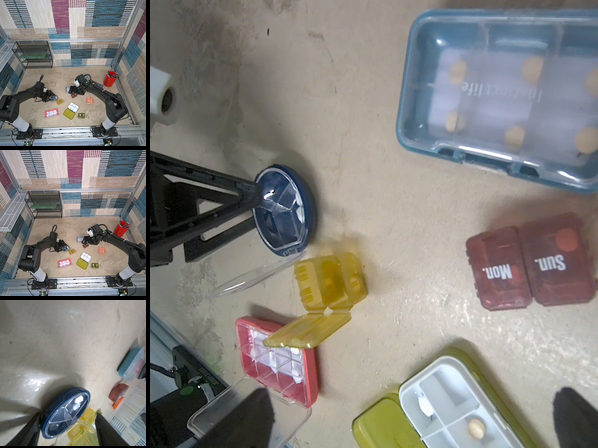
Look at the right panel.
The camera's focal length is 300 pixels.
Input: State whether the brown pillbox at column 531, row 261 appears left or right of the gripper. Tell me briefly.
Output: The brown pillbox at column 531, row 261? right.
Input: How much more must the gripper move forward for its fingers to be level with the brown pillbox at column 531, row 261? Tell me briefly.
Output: Estimated 67 millimetres.
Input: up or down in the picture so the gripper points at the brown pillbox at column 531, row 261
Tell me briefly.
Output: Shift up, then it points at the brown pillbox at column 531, row 261.
